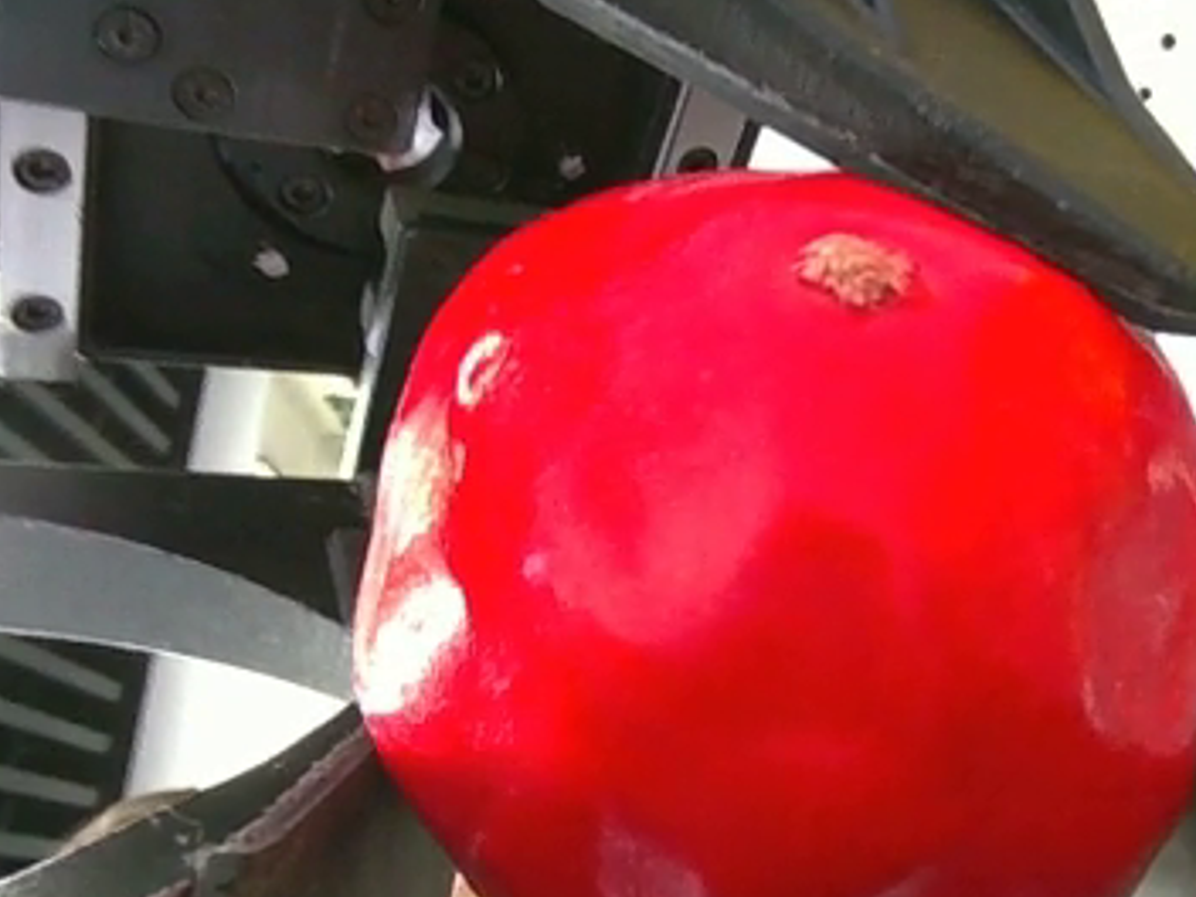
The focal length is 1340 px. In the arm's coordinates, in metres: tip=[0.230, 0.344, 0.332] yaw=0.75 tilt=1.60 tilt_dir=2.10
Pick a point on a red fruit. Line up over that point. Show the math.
Red fruit: at (796, 613)
Spot straight below the gripper: right of the image
Offset right in the image ~ 0.048 m (measured parallel to the ground, though from here the point appears left of the landing spot)
Offset up in the image ~ -0.043 m
Image right, in the arm's axes = (cos(yaw), sin(yaw)) = (cos(0.75), sin(0.75)) = (0.732, 0.682)
Image up, in the arm's axes = (-sin(yaw), cos(yaw)) = (-0.682, 0.732)
Move = offset right * image right + offset up * image up = 0.048 * (0.732, 0.682) + (-0.043) * (-0.682, 0.732) = (0.064, 0.001) m
New position = tip + move = (0.230, 0.344) + (0.064, 0.001) = (0.294, 0.345) m
Length of the move = sqrt(0.064**2 + 0.001**2) = 0.064 m
Lined up before the move (within 0.02 m)? 0.064 >= 0.02, so no
